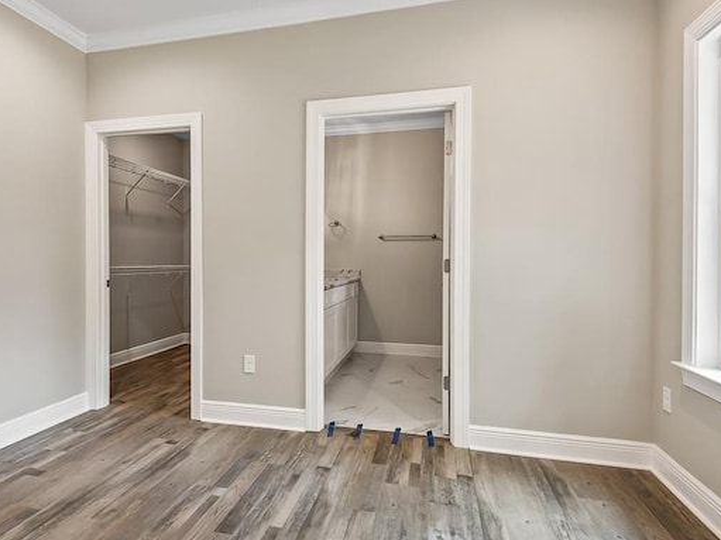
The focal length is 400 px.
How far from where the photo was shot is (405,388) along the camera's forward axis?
3.48 meters

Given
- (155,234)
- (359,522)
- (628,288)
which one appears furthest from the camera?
(155,234)

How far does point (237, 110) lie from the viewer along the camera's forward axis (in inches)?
104

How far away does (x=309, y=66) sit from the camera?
2.54 m

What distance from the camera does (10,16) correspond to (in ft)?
7.76

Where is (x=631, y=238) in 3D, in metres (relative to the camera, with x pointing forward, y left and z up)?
(2.17, -1.45, 0.17)

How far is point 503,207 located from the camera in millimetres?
2306

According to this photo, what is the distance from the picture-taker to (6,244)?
2360mm

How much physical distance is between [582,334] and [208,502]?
2.09 meters

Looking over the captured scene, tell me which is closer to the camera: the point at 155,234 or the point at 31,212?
the point at 31,212

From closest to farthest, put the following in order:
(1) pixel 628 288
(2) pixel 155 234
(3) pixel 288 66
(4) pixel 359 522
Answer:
(4) pixel 359 522 → (1) pixel 628 288 → (3) pixel 288 66 → (2) pixel 155 234

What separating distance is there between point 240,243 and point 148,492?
1471 mm

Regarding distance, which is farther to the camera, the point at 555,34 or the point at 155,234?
the point at 155,234

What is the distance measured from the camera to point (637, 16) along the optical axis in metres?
2.14

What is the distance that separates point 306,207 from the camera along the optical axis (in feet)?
8.31

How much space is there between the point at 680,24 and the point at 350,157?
329 cm

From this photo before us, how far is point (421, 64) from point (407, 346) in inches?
123

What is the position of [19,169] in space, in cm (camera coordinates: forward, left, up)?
(243, 212, 62)

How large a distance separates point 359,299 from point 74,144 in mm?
3091

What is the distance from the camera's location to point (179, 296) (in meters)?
5.18

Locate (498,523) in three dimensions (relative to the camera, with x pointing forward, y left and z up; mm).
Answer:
(1701, -582, -1072)

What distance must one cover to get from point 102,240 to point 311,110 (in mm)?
1831

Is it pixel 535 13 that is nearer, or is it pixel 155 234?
pixel 535 13
